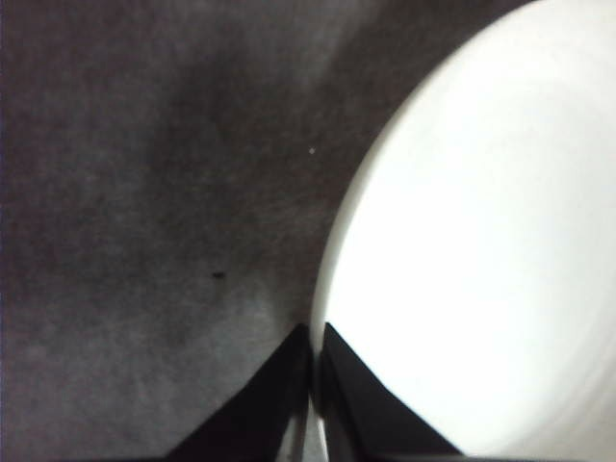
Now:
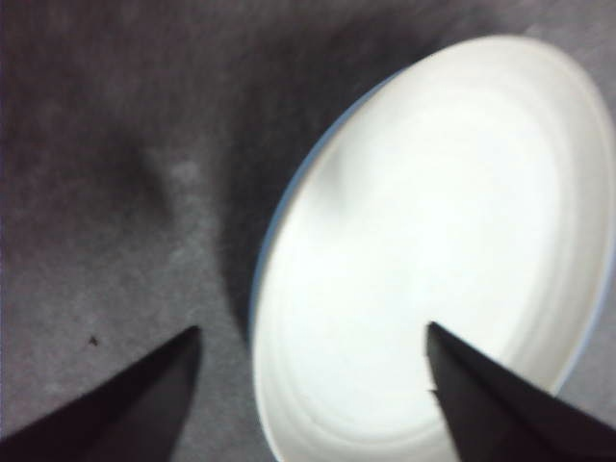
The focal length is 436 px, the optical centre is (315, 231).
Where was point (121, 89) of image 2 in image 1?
out of view
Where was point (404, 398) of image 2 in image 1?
out of view
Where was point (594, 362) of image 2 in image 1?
out of view
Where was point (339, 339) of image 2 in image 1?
out of view
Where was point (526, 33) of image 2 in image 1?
out of view
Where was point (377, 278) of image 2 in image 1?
out of view
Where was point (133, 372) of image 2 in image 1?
on the gripper
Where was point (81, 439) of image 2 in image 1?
on the gripper
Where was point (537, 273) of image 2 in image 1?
out of view
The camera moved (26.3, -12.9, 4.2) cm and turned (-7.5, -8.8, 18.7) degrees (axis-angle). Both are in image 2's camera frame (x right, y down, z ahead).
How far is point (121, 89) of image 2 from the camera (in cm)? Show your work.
Match in image 1: out of view, so can't triangulate
Estimated depth ≈ 14.1 cm
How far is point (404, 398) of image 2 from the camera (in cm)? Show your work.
Match in image 1: out of view, so can't triangulate
Estimated depth ≈ 20.9 cm
